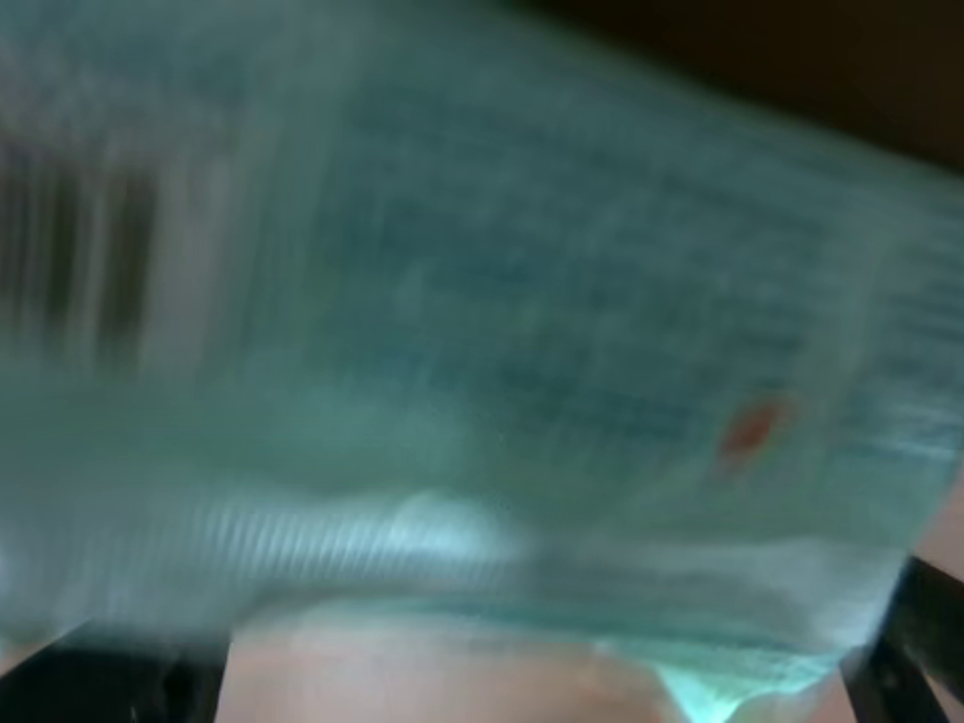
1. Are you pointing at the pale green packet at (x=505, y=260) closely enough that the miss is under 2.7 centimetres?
No.
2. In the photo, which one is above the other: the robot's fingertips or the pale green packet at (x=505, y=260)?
The pale green packet at (x=505, y=260).
